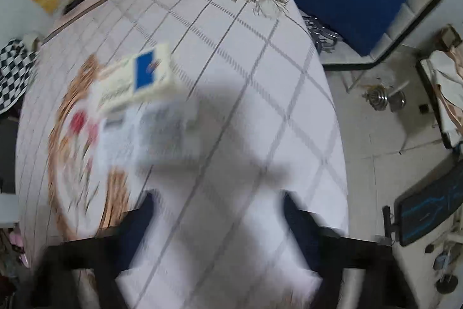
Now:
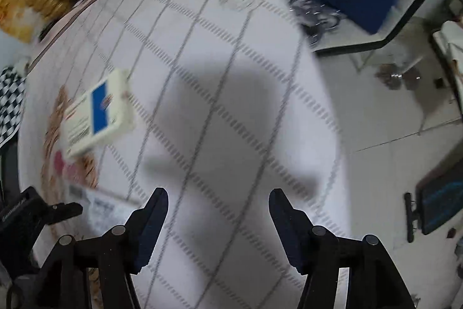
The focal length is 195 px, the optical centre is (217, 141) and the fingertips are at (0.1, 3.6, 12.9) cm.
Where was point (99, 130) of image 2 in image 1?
[142, 89]
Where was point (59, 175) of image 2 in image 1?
[75, 135]
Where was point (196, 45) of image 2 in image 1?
[235, 37]
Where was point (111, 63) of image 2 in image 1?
[153, 39]
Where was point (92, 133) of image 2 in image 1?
[133, 90]
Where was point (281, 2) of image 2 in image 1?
[300, 18]
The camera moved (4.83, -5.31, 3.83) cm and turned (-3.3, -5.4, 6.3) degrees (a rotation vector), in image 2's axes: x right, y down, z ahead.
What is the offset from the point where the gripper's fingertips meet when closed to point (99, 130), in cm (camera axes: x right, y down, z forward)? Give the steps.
Same point in image 1: (142, 89)
Lens distortion: too large to triangulate
Estimated depth ≈ 18.7 cm
Right of the camera ≈ -13.1 cm
Down from the camera ≈ -1.2 cm
Offset = (right, down, depth) - fingertips = (-13.1, -1.2, 18.7) - (0.1, 3.6, 12.9) = (-13.2, -4.8, 5.8) cm
If I closed now, would that point be between the fingertips? no
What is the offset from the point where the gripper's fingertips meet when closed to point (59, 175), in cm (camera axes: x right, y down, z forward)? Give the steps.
Same point in image 1: (75, 135)
Lens distortion: too large to triangulate
Estimated depth ≈ 22.1 cm
Right of the camera ≈ -24.1 cm
Down from the camera ≈ 5.1 cm
Offset = (right, down, depth) - fingertips = (-24.1, 5.1, 22.1) - (0.1, 3.6, 12.9) = (-24.2, 1.5, 9.2) cm
If I closed now, would that point be between the fingertips? no
